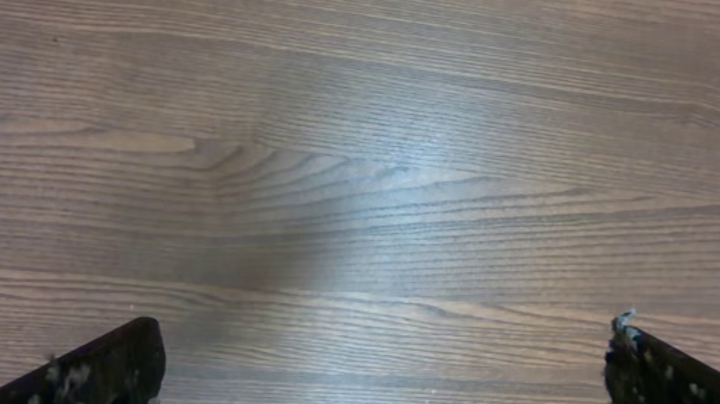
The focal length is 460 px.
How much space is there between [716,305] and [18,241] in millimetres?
656

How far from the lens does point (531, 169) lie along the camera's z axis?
16.98 inches

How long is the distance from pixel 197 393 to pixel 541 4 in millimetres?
479

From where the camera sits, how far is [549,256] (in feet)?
1.423

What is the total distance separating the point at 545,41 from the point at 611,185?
159 mm

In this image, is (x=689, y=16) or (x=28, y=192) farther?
(x=689, y=16)

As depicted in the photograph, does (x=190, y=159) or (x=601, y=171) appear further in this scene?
(x=601, y=171)

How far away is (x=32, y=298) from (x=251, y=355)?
0.595 feet

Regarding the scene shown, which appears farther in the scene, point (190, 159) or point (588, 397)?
point (588, 397)

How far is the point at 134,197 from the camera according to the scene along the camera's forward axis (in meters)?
0.395

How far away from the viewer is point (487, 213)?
0.427 meters

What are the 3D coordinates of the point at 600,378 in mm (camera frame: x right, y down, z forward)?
(238, 174, 440)

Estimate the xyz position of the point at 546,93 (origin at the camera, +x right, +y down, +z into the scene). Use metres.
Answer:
(0.184, -0.107, 0.433)

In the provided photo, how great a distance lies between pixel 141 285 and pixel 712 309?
1.820ft

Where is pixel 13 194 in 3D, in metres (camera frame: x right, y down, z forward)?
(-0.280, -0.007, 0.386)

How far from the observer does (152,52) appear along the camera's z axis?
396 mm

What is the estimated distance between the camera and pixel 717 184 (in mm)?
452

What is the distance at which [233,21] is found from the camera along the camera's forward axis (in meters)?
0.402

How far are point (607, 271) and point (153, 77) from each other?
45.9 centimetres

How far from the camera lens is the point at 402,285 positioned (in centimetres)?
41.9

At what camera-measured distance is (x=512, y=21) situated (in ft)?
1.406
